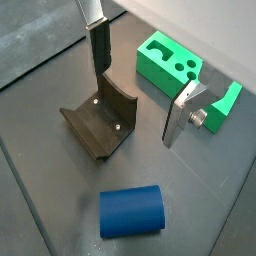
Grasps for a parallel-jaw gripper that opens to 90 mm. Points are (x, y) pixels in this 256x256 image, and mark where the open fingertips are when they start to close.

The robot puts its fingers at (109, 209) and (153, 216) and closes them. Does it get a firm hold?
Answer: No

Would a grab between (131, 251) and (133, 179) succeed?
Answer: Yes

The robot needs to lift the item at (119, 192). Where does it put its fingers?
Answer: [[128, 184], [133, 245]]

